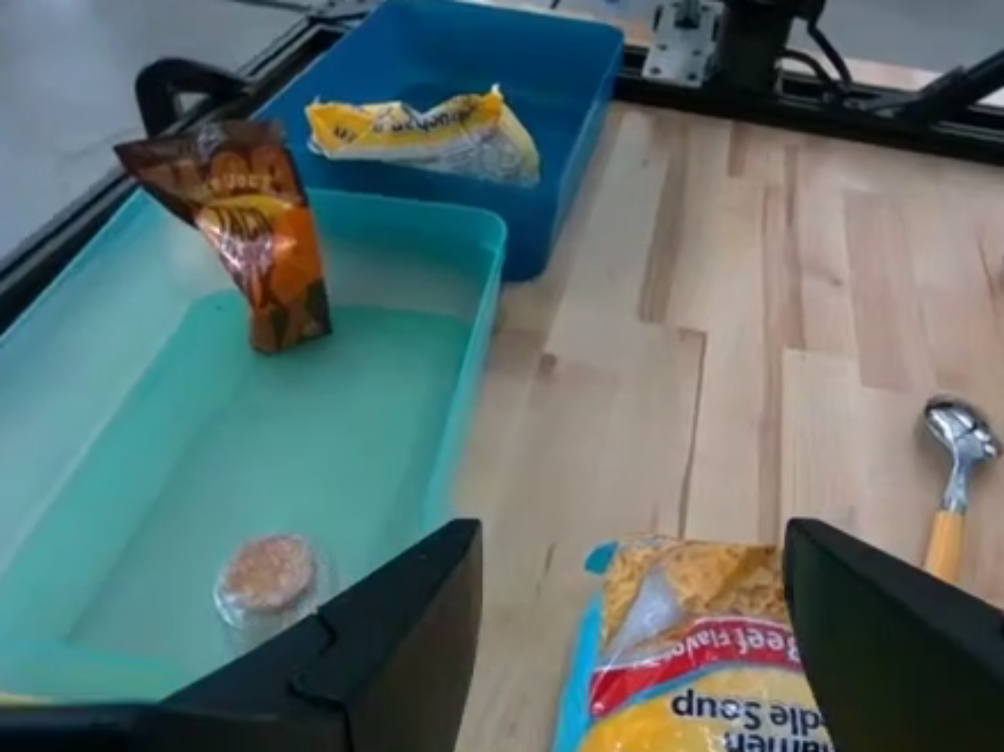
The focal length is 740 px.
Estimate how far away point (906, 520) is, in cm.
34.9
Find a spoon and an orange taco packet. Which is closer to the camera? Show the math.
Spoon: pixel (959, 424), depth ≈ 38.0 cm
Orange taco packet: pixel (216, 170), depth ≈ 33.0 cm
Comparison: 33.0 < 38.0
Answer: orange taco packet
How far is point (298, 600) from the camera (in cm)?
23.6
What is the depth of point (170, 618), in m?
0.287
